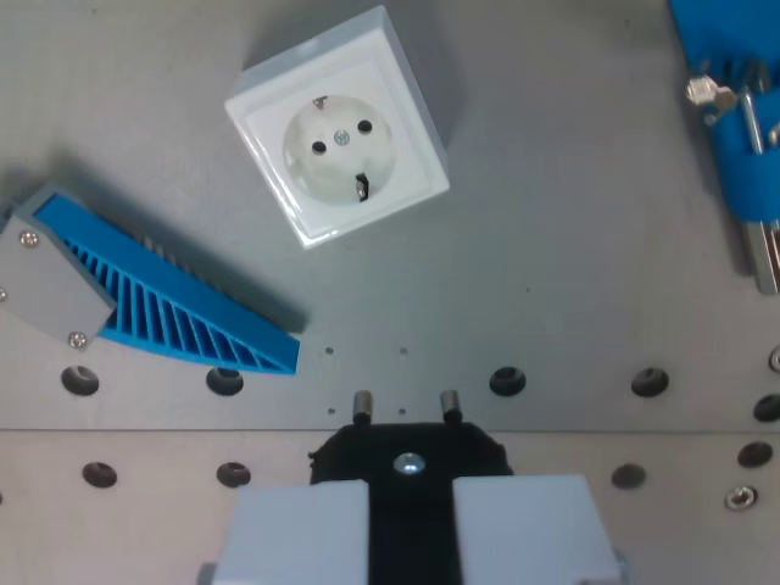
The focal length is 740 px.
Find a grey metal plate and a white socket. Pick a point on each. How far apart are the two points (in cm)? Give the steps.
Grey metal plate: pixel (578, 261), depth ≈ 33.6 cm
White socket: pixel (332, 118), depth ≈ 26.6 cm
Gap across the image ≈ 11.6 cm
Depth gap = 33.6 - 26.6 = 7.0 cm
Straight-line distance = √(gap across the image² + depth gap²) = √(11.6² + 7.0²) = 13.5 cm
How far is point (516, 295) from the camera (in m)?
0.344
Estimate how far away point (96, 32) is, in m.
0.286
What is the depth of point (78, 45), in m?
0.289
